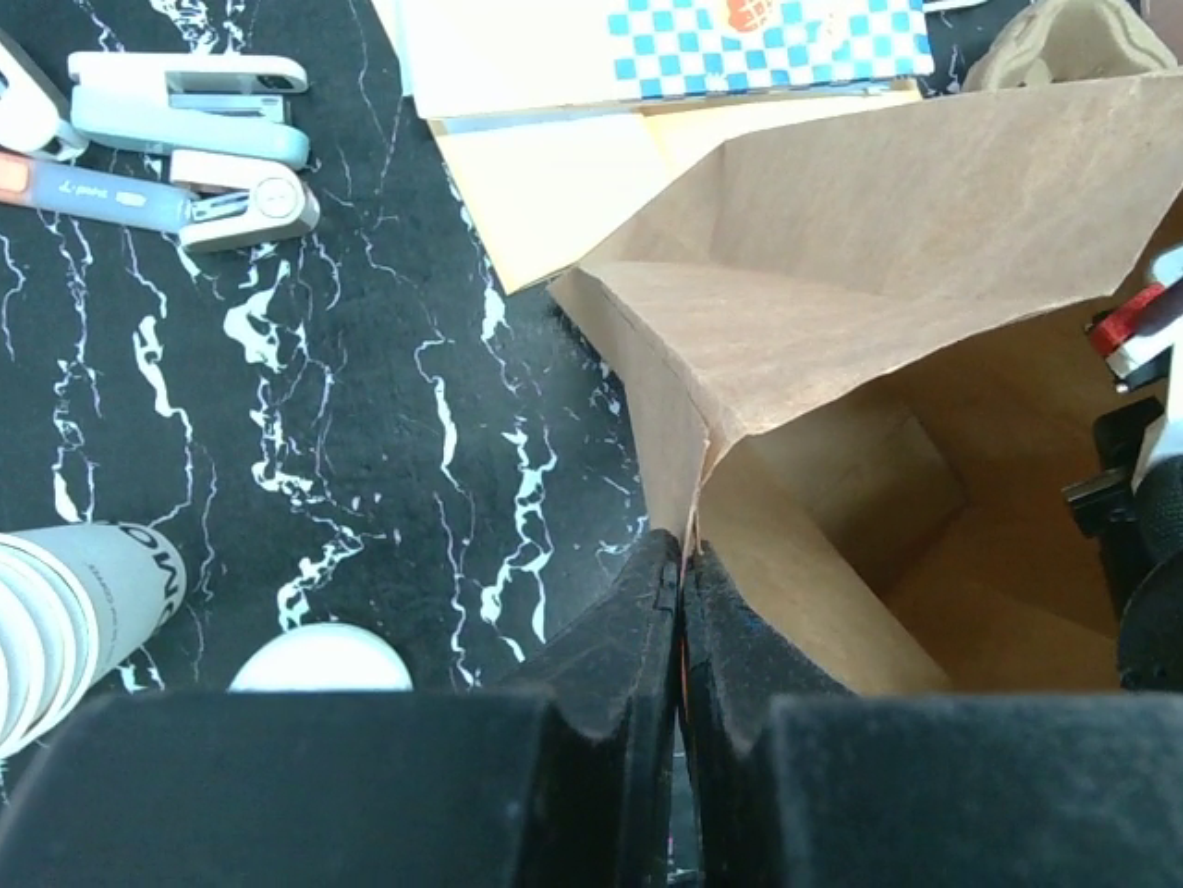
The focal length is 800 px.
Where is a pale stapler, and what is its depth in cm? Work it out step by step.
Position in the image: (159, 102)
Opposite edges: (187, 148), (189, 53)
Apparent span = sqrt((189 - 187)^2 + (148 - 53)^2) = 95 px
Physical span ≈ 4.5 cm
Depth = focal length * physical span / apparent span = 800 * 4.5 / 95 = 37.9 cm
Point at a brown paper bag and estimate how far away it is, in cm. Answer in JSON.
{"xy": [851, 444], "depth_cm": 45.9}
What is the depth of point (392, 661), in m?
0.427
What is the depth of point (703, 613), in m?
0.100
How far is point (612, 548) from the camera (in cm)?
46.1
